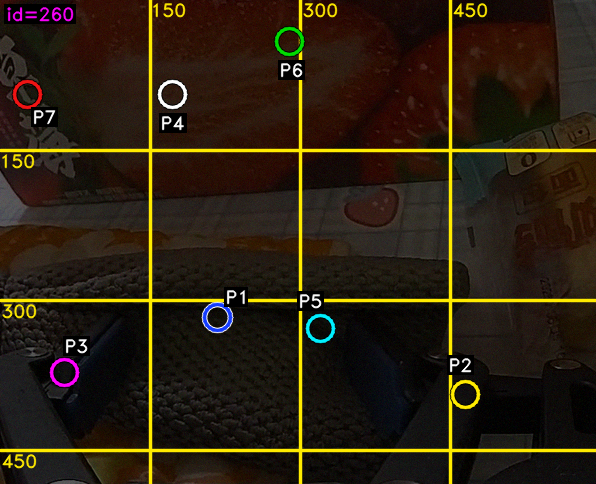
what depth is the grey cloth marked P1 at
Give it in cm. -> 13.4 centimetres
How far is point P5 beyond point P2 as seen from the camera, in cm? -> 5.0 centimetres
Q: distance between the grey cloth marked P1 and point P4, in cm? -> 13.8 centimetres
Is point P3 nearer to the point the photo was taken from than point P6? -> yes
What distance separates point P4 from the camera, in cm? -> 23.8 centimetres
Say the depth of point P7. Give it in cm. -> 25.8 centimetres
